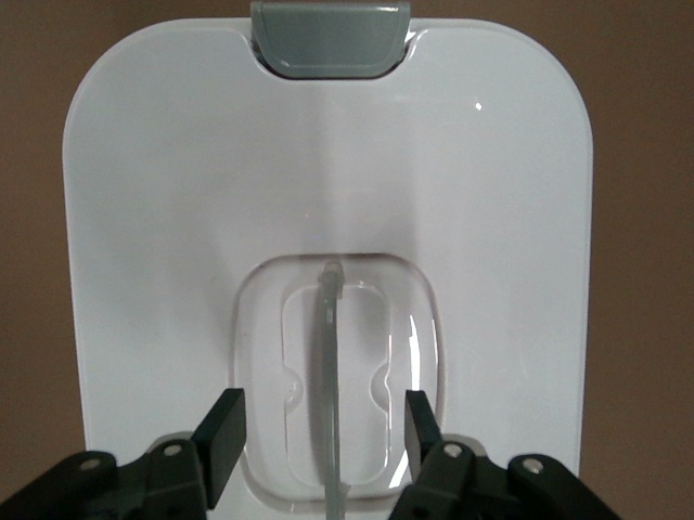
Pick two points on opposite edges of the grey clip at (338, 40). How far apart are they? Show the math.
True span ≈ 6.2 cm
Endpoints: (254, 39), (404, 41)
Span in pixels = √((404 - 254)² + (41 - 39)²) = 150 px
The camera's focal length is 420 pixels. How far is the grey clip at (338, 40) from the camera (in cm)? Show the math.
Distance = focal length × true span / span in pixels = 420 × 6.2 / 150 = 17.4 cm
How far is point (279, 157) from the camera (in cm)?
17.7
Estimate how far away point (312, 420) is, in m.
0.193
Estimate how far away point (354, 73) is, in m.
0.173
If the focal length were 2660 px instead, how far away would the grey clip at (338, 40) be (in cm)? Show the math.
Distance = focal length × true span / span in pixels = 2660 × 6.2 / 150 = 109.9 cm
